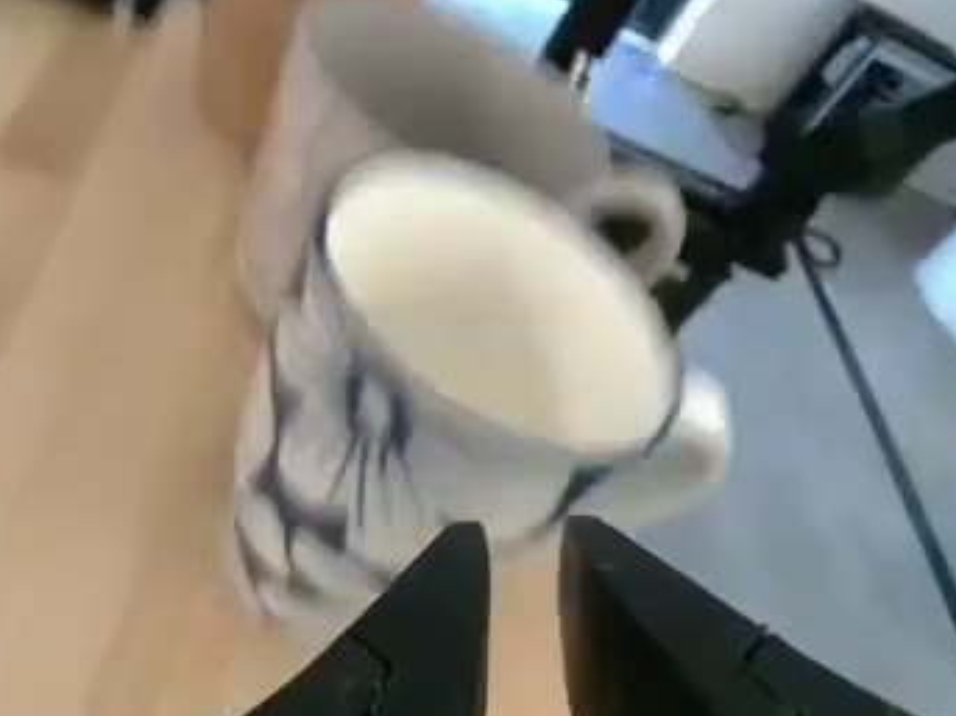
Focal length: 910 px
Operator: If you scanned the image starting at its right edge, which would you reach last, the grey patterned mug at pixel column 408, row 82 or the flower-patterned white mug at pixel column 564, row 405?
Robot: the grey patterned mug
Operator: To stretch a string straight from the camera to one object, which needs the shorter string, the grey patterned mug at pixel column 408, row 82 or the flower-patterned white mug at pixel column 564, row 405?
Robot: the flower-patterned white mug
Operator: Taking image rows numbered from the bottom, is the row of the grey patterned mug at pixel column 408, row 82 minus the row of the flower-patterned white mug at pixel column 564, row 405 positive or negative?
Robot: positive
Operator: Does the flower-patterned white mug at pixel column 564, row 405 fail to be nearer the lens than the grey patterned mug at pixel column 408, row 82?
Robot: no
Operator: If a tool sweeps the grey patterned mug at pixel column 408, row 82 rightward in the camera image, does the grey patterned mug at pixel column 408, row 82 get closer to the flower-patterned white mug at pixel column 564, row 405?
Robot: yes
